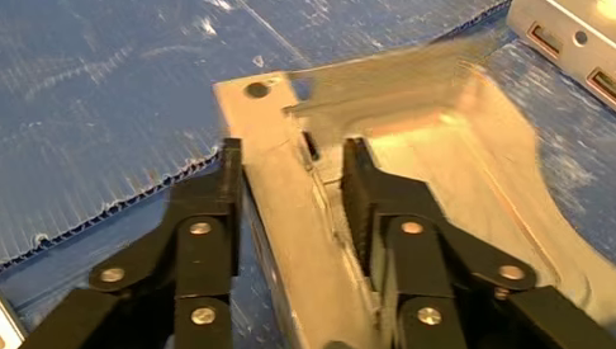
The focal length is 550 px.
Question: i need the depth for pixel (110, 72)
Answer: Depth: 8.8 inches.

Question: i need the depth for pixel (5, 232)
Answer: Depth: 6.9 inches.

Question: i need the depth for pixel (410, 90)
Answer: Depth: 8.1 inches.

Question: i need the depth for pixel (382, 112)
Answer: Depth: 8.1 inches.

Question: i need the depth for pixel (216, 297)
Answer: Depth: 3.8 inches.

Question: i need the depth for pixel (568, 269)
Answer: Depth: 6.8 inches.

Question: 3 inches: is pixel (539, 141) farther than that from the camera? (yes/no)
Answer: Yes.

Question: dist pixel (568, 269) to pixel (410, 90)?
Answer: 3.1 inches

